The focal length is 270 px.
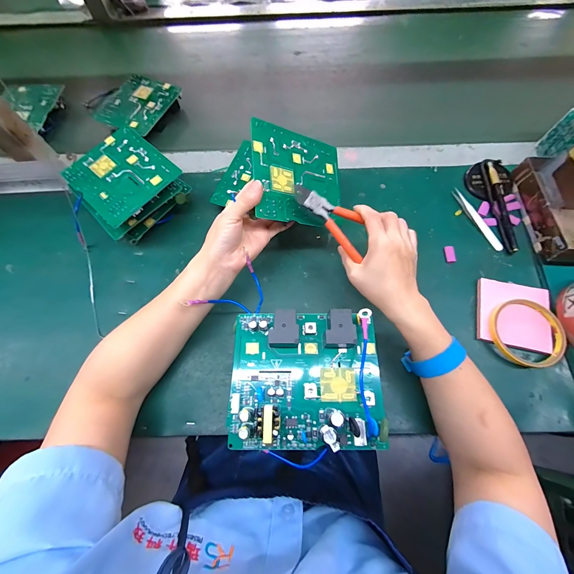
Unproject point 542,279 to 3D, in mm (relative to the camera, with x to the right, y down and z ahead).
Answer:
(352, -10, 366)

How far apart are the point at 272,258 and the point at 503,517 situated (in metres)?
0.349

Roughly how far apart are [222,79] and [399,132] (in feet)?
1.198

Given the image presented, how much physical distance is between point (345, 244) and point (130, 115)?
0.469m

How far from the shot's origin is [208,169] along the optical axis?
0.449 metres

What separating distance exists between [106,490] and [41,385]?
0.205 metres

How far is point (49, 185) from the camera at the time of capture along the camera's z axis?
0.426m

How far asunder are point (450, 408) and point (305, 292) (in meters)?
0.211

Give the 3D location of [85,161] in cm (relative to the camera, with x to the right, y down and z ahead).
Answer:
(-27.8, -17.3, 36.6)

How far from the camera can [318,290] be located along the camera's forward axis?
0.372 metres

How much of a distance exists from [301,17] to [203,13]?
0.238m

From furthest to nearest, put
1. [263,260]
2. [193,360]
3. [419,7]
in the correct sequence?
[419,7] → [263,260] → [193,360]

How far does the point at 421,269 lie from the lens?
39.5 cm

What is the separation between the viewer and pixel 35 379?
0.333m

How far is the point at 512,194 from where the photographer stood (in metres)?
0.408

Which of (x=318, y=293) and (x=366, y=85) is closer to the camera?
(x=318, y=293)

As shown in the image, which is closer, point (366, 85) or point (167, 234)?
point (167, 234)

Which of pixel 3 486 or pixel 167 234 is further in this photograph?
pixel 167 234

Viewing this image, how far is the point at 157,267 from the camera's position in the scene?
395mm

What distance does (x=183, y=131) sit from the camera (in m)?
0.493

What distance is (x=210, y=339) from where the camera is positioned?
1.151 feet

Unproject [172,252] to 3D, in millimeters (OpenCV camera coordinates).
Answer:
(-175, -53, 406)

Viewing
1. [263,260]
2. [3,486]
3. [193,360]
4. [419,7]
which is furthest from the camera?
[419,7]
